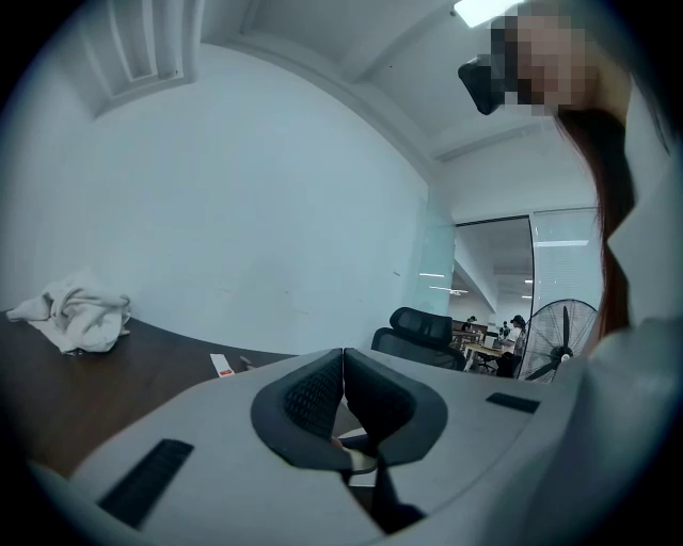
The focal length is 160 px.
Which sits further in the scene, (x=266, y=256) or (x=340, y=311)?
(x=340, y=311)

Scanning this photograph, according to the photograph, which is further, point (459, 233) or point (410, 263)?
point (459, 233)

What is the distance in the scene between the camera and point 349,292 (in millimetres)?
1040

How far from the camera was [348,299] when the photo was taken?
3.404ft

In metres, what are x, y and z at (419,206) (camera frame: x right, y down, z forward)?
(0.823, -0.714, 1.569)

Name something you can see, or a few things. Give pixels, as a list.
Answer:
- glass partition (440, 267)
- pedestal fan (566, 339)
- person (517, 322)

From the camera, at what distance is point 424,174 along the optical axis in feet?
7.035

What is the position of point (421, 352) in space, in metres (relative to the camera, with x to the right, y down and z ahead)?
(0.449, 0.464, 0.826)

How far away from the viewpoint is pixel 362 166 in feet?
3.656

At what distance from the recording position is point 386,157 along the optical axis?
50.77 inches

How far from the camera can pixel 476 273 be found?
3306 millimetres

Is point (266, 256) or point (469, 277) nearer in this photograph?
point (266, 256)

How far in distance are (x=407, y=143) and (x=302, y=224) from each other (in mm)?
2199

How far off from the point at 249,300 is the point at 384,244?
100.3 cm

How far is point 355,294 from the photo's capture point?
3.519ft

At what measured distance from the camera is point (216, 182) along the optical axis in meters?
0.608

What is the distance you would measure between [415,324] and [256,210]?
1097mm

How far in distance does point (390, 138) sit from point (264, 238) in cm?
215.8
